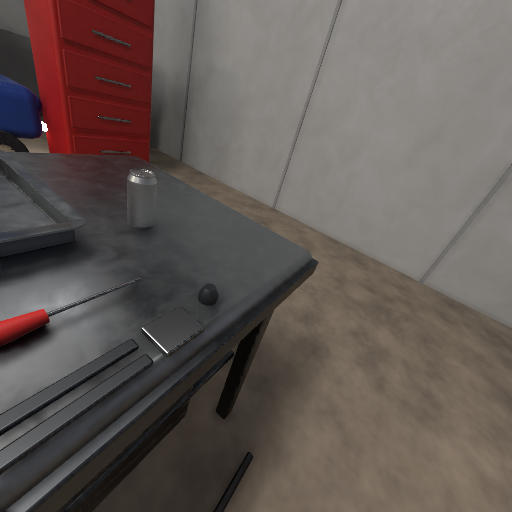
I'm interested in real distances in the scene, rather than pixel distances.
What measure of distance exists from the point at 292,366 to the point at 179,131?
4.481m

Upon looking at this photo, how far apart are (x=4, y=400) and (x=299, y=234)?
304.7cm

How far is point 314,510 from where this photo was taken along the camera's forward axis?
0.915 m

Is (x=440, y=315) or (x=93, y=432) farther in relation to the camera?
(x=440, y=315)

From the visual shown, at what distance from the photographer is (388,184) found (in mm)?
2782

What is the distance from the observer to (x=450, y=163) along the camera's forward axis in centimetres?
242.5

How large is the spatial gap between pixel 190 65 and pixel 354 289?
4.197m

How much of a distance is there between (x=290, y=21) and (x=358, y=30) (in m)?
0.859

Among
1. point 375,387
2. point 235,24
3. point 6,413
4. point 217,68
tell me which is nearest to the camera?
point 6,413

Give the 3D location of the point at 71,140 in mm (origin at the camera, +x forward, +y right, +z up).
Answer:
(2463, -1904, 1192)

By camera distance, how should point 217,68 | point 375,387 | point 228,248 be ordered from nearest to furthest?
point 228,248 → point 375,387 → point 217,68

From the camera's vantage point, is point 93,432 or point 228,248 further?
point 228,248

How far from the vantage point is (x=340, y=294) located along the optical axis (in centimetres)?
221.0

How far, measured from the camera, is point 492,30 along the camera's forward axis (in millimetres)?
2028

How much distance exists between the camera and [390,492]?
1028 millimetres

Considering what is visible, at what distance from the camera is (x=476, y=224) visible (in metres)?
2.451

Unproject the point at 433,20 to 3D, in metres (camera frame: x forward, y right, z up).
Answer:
(2.202, 1.638, 2.173)

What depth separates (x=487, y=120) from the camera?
86.44 inches

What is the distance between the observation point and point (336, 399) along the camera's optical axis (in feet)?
4.341

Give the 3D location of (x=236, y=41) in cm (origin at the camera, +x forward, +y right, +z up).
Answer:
(329.5, -26.9, 296.2)

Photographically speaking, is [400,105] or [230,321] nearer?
[230,321]

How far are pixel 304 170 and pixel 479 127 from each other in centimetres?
177.4

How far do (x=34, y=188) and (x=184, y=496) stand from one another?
3.558 ft
